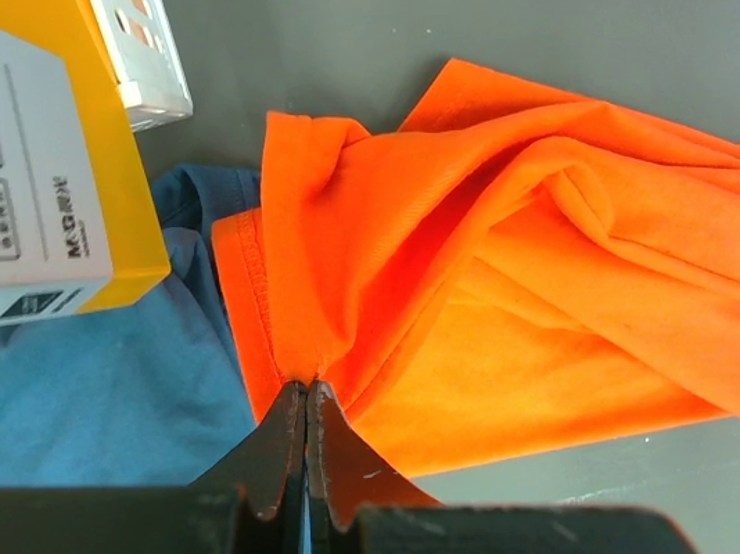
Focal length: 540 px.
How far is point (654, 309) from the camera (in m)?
0.247
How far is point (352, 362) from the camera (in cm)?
17.6
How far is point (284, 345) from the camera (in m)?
0.163
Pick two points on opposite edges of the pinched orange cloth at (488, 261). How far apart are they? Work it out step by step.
True span: about 19.8 cm
Edges: (450, 61), (526, 451)
Span in the image = sqrt((526 - 450)^2 + (451 - 61)^2) = 397 px
